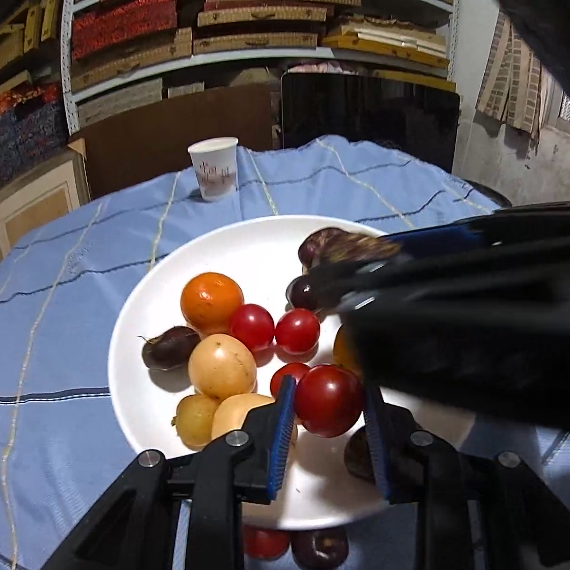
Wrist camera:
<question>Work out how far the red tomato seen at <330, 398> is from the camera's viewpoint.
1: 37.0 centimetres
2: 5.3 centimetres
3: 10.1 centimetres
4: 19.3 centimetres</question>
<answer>3: 10.1 centimetres</answer>
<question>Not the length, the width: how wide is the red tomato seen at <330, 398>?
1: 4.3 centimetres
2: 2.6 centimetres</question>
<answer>2: 2.6 centimetres</answer>
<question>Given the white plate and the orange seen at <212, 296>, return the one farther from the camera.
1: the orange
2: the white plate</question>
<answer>2: the white plate</answer>
